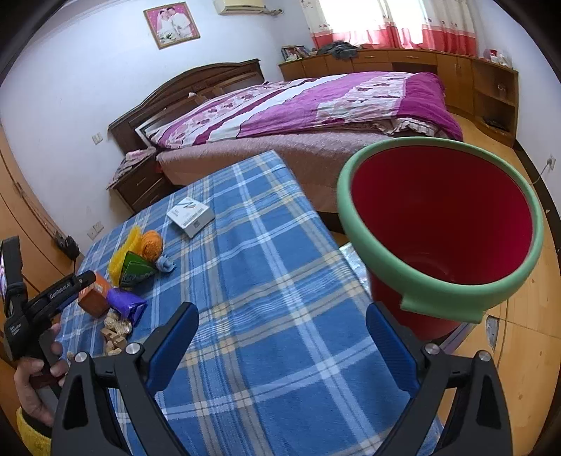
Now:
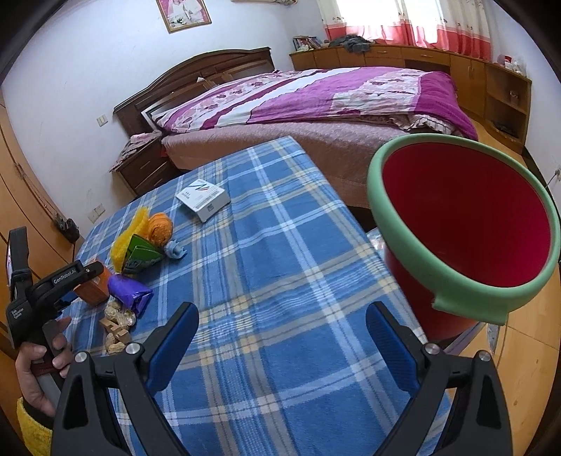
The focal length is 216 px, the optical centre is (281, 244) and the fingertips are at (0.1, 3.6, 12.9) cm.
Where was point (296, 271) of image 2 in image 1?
[269, 279]
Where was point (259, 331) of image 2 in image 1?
[235, 334]
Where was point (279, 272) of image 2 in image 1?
[254, 280]
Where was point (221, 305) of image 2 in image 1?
[204, 312]
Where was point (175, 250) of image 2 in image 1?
[165, 264]
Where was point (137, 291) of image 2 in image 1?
[133, 302]
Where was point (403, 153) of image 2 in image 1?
[378, 159]
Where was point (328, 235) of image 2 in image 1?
[299, 245]
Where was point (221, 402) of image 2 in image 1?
[203, 397]
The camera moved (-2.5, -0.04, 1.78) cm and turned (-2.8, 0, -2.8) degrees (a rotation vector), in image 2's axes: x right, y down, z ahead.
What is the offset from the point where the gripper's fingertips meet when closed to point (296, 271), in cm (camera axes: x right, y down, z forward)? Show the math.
In image 1: (269, 279)
Lens distortion: small
Without the rotation = (269, 279) rotated by (2.8, 0, 2.8) degrees = (268, 268)
Disparity in x = 268 - 296 = -28 px
Pixels from centre = 268 - 281 = -13 px
Depth = (focal length * move right - pixels from centre * move ahead) / disparity = (216 * (-2.5) - (-13) * 1.78) / (-28) = (-540 - (-23.14)) / (-28) = -516.86 / (-28) = 18.5 cm
Right of the camera = (x - centre x) * depth / focal length = (296 - 281) * 18.5 / 216 = 1.3 cm
Down from the camera = (y - centre y) * depth / focal length = (271 - 244) * 18.5 / 216 = 2.3 cm
From the fingertips = (right, down, depth) - fingertips = (1.3, 2.3, 18.5) - (0.1, 3.6, 12.9) = (1.2, -1.3, 5.6) cm
Would closing now pinch that exact spot? no
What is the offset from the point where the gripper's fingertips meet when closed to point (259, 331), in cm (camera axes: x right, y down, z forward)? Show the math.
In image 1: (235, 334)
Lens distortion: too large to triangulate
Estimated depth ≈ 15.3 cm
Right of the camera ≈ -1.7 cm
Down from the camera ≈ 6.6 cm
From the fingertips = (right, down, depth) - fingertips = (-1.7, 6.6, 15.3) - (0.1, 3.6, 12.9) = (-1.8, 3.0, 2.4) cm
Would closing now pinch that exact spot? no
